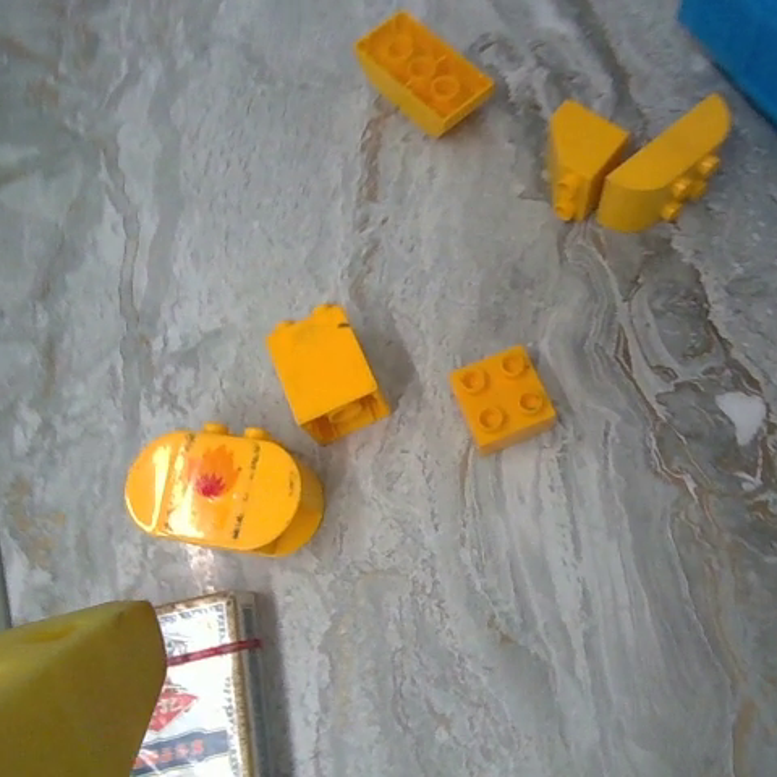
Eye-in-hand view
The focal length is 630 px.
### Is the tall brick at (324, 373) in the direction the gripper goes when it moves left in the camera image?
yes

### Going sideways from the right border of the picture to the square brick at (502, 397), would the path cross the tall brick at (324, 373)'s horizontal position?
no

